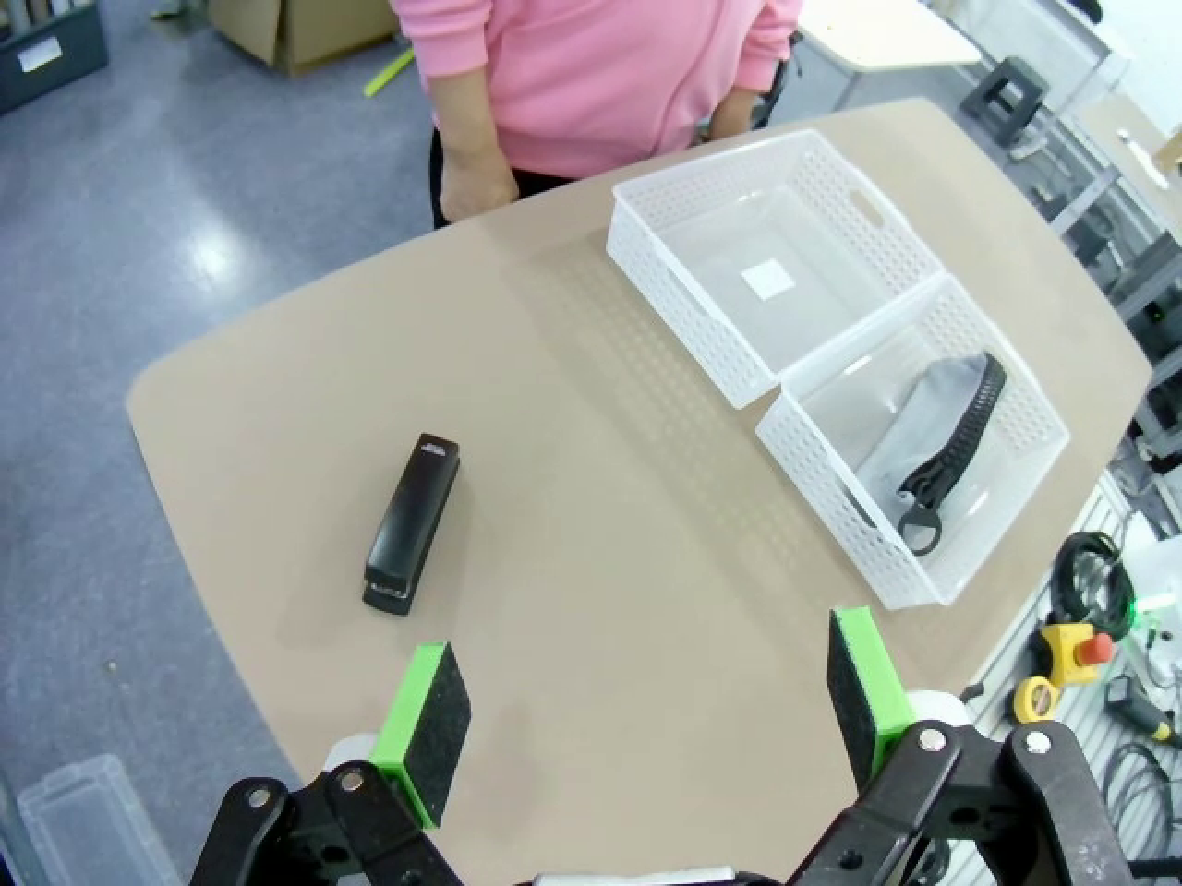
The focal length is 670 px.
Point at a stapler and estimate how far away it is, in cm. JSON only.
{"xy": [409, 525], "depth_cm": 40.1}
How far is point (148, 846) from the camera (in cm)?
93.6
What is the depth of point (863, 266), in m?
0.673
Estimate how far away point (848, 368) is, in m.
0.606
